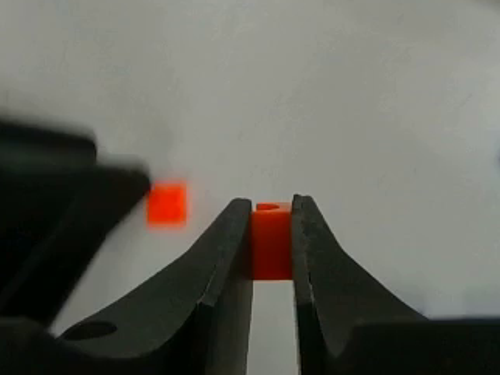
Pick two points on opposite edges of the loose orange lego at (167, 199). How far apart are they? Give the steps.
True size: about 1.8 cm
Edges: (167, 182), (167, 227)
Size in pixels = 227 - 182 = 45 px
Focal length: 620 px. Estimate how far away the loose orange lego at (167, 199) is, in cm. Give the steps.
Distance from the camera = focal length * true size / size in pixels = 620 * 1.8 / 45 = 24.8 cm
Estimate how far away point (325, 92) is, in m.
0.24
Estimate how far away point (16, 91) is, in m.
0.28
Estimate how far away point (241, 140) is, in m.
0.25
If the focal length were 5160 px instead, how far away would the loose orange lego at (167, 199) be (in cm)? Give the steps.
Distance from the camera = focal length * true size / size in pixels = 5160 * 1.8 / 45 = 206.4 cm
